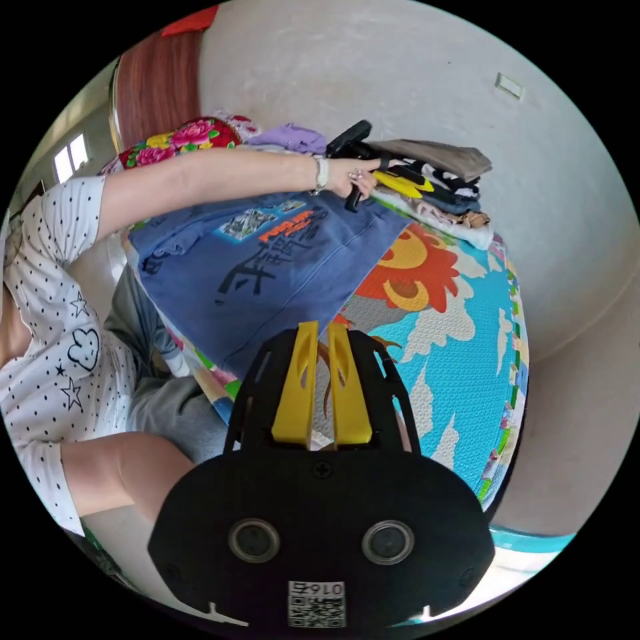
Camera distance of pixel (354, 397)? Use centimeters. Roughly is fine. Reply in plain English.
Its depth is about 7cm.

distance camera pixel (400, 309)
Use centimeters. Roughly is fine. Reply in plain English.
Somewhere near 28cm.

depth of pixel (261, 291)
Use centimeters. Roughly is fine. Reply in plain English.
27cm, roughly.

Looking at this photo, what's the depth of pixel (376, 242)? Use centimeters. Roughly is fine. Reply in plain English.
Depth: 36cm.

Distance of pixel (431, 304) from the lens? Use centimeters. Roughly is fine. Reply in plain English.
Around 29cm.

